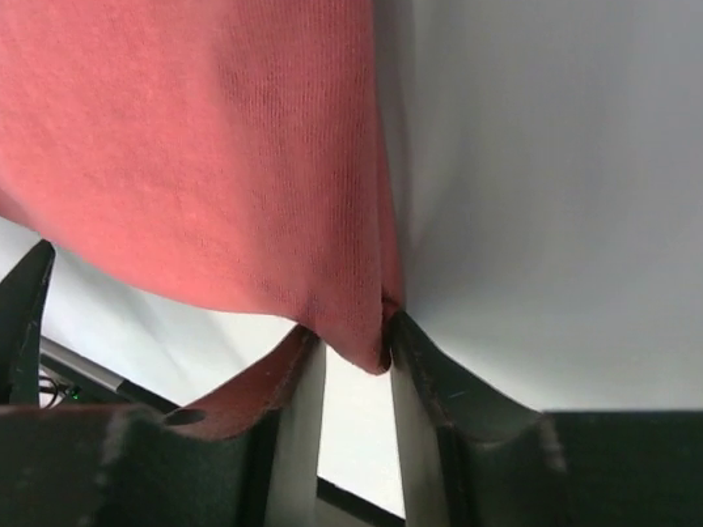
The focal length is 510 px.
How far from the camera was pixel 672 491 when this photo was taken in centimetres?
2.9

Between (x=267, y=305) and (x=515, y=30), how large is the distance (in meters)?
0.10

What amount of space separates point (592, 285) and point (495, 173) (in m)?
0.03

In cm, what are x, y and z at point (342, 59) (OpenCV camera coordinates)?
(-0.2, -3.8, 9.5)

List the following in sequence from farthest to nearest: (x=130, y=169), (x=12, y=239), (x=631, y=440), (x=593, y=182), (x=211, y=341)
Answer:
(x=12, y=239)
(x=211, y=341)
(x=130, y=169)
(x=593, y=182)
(x=631, y=440)

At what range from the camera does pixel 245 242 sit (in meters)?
0.14

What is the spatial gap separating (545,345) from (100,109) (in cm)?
13.3

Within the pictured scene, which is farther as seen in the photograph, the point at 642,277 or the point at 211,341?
the point at 211,341

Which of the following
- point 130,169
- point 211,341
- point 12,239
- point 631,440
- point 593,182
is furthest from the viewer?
point 12,239

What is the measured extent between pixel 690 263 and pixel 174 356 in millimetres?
268

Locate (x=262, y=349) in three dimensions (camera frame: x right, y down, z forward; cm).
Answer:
(-3.7, 3.6, 21.4)

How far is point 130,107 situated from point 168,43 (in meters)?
0.03

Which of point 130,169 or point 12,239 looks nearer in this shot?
point 130,169

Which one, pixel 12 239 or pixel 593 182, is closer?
pixel 593 182

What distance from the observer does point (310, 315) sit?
13.6cm

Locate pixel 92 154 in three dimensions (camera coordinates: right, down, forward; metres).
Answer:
(-0.078, -0.033, 0.155)

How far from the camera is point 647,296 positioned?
0.10 meters

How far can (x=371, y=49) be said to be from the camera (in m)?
0.09

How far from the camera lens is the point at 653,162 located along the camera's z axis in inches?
3.17

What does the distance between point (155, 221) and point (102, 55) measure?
4.8 centimetres

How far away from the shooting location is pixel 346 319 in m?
0.13

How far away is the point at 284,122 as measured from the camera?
11.0cm

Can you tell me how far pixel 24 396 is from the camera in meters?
0.26
